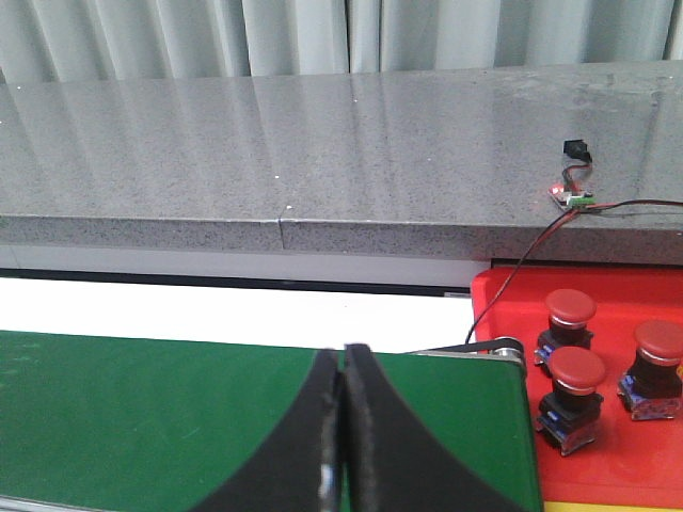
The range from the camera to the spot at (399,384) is 37.5 centimetres.
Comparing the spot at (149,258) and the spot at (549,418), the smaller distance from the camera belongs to the spot at (549,418).
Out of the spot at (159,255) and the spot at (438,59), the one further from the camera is the spot at (438,59).
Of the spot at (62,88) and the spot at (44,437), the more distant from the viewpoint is the spot at (62,88).
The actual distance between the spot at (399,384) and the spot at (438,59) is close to 86.0 centimetres.
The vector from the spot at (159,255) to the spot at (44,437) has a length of 28.3 centimetres.
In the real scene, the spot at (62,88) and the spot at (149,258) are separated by 71.2 centimetres, point to point.
